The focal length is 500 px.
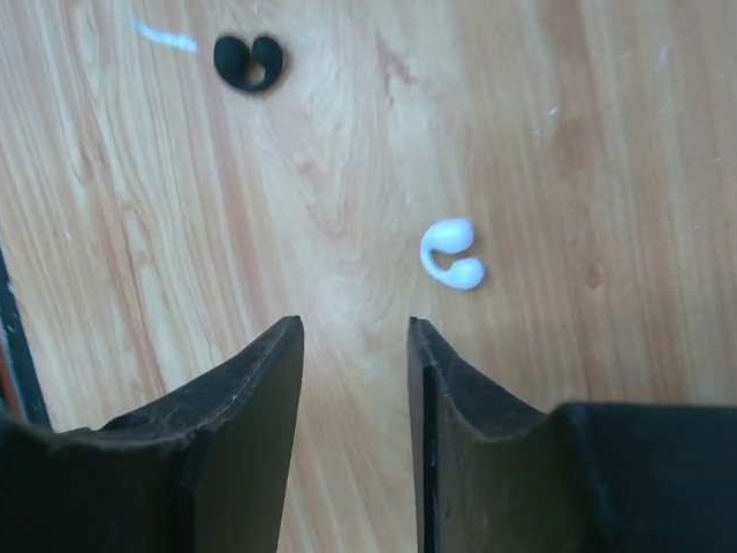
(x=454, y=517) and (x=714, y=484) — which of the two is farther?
(x=454, y=517)

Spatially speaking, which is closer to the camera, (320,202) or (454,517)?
(454,517)

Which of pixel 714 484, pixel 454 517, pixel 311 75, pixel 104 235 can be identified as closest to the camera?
pixel 714 484

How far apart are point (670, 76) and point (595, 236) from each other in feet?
0.20

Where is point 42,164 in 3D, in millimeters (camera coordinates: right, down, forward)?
(-152, -52, 227)

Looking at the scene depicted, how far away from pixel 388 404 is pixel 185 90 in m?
0.16

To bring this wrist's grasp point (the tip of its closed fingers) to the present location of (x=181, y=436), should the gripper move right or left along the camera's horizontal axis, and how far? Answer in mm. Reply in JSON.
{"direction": "left", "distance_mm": 18}

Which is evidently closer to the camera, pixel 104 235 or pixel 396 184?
pixel 396 184

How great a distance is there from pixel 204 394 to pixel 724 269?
0.18 meters

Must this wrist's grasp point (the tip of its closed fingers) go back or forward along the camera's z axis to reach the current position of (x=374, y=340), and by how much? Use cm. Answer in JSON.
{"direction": "forward", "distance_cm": 5.8}

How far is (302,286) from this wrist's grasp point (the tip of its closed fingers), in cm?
6.6

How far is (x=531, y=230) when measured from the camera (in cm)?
18.9

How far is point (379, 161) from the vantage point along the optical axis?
197 mm

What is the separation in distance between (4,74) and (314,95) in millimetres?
150

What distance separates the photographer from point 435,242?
19.1cm

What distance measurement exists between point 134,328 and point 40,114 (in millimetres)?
107

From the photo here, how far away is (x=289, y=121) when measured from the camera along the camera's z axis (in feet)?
0.66

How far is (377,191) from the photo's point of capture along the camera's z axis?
199mm

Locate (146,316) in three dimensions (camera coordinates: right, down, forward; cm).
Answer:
(-10.2, 1.8, 22.7)

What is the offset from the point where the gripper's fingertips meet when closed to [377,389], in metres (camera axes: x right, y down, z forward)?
(0.010, 0.031, 0.061)

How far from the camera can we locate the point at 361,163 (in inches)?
7.81

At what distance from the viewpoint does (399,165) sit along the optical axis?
0.20m

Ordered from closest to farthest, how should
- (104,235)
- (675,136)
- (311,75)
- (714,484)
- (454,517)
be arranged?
(714,484) → (454,517) → (675,136) → (311,75) → (104,235)

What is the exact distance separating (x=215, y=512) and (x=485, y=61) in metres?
0.17

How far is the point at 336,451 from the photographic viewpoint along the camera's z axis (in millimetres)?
218

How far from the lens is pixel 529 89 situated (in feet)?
0.60

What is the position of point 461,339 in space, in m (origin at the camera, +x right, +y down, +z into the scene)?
(0.037, 0.025, 0.200)
